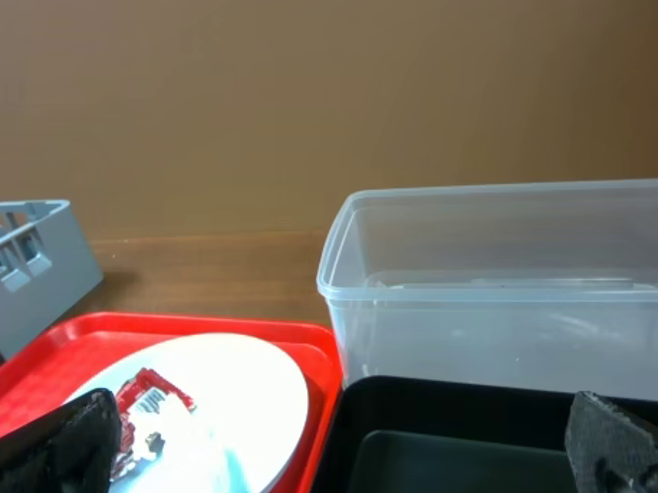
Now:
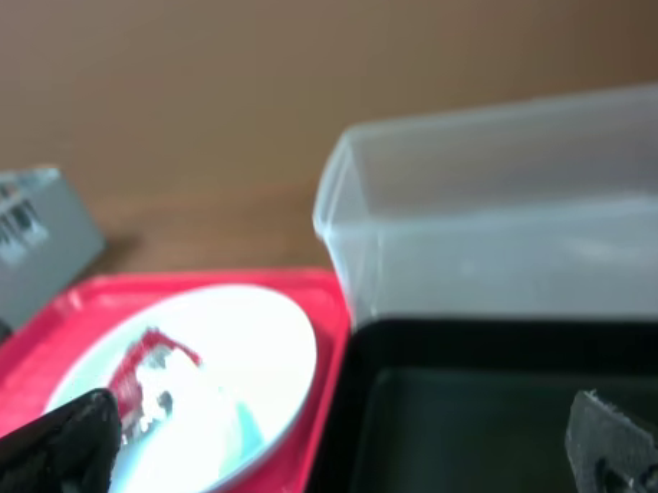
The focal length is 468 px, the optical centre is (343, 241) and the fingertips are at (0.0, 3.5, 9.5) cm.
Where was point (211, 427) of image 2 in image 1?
[200, 473]
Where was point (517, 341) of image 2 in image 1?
[502, 410]
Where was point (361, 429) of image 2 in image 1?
[348, 485]
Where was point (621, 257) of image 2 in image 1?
[602, 340]
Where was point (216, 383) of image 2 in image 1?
[207, 428]
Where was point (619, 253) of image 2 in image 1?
[601, 336]
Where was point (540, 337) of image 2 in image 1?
[524, 408]
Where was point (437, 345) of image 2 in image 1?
[425, 408]
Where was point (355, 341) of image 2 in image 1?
[347, 395]
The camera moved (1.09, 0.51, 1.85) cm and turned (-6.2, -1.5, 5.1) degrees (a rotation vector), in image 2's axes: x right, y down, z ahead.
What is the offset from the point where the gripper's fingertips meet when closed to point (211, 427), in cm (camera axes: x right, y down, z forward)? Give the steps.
Match in image 1: (200, 473)
Lens distortion: small
With the camera's turn undone = (200, 473) rotated by (6.2, 1.5, -5.1) degrees = (237, 422)
Parallax in x = 237 − 211 = 26 px
Pixels from centre = 237 − 343 = -106 px
Depth = (focal length × move right − pixels from centre × move ahead) / parallax = (468 × 1.09 − (-106) × 1.85) / 26 = (510.12 − (-196.1)) / 26 = 706.22 / 26 = 27.2 cm
Right of the camera = (x − centre x) × depth / focal length = (211 − 343) × 27.2 / 468 = -7.7 cm
Down from the camera = (y − centre y) × depth / focal length = (427 − 241) × 27.2 / 468 = 10.8 cm
From the fingertips = (right, down, depth) − fingertips = (-7.7, 10.8, 27.2) − (0.0, 3.5, 9.5) = (-7.7, 7.3, 17.7) cm
Between the fingers? no
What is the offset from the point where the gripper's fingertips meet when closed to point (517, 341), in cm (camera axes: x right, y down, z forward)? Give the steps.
Match in image 1: (502, 410)
Lens distortion: small
With the camera's turn undone = (502, 410) rotated by (6.2, 1.5, -5.1) degrees = (523, 341)
Parallax in x = 523 − 517 = 6 px, too small to triangulate
Depth by eye ≈ 27.9 cm
Right of the camera = (x − centre x) × depth / focal length = (517 − 343) × 27.9 / 468 = 10.4 cm
Down from the camera = (y − centre y) × depth / focal length = (341 − 241) × 27.9 / 468 = 6.0 cm
From the fingertips = (right, down, depth) − fingertips = (10.4, 6.0, 27.9) − (0.0, 3.5, 9.5) = (10.4, 2.5, 18.4) cm
Between the fingers? no
